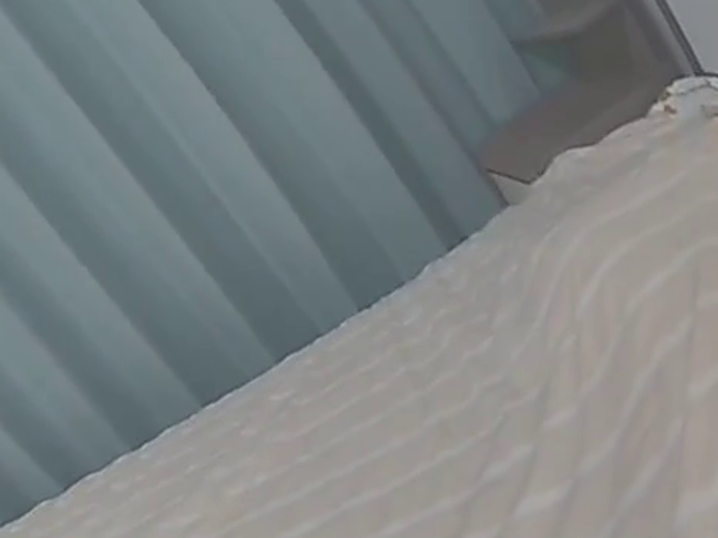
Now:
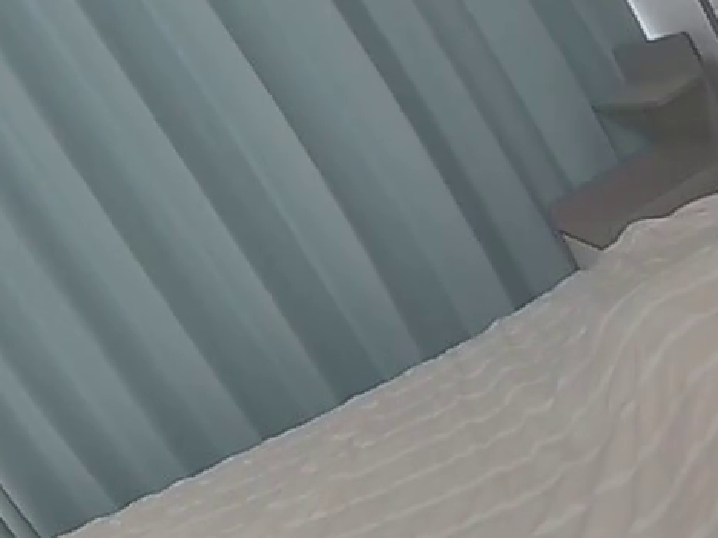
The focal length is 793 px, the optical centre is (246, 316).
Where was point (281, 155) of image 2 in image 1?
[197, 115]
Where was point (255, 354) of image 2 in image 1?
[189, 322]
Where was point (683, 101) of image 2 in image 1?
[601, 28]
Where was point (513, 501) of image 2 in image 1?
[457, 447]
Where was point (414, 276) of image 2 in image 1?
[343, 228]
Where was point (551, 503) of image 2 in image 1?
[496, 445]
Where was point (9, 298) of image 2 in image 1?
out of view
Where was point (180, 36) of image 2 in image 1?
[83, 1]
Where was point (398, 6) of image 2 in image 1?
out of view
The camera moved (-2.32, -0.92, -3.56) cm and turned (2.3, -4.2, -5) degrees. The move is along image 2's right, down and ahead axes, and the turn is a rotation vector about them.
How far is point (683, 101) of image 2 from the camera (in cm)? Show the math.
Match in image 1: (601, 28)
Lens distortion: too large to triangulate
Estimated depth ≈ 125.0 cm
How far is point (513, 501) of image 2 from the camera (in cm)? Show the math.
Match in image 1: (457, 447)
Lens distortion: too large to triangulate
Estimated depth ≈ 79.4 cm
